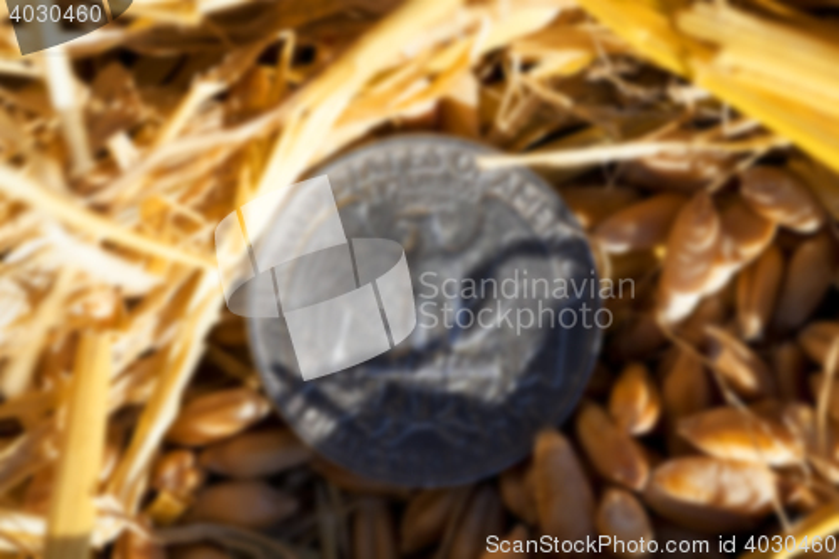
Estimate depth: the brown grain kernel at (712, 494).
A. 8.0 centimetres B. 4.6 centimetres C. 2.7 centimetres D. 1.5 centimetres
A
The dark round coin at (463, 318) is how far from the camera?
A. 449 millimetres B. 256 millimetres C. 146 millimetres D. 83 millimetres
D
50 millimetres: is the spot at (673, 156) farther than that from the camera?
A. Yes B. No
A
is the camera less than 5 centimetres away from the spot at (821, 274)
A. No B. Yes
A
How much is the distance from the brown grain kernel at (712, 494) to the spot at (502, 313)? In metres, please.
0.018 metres
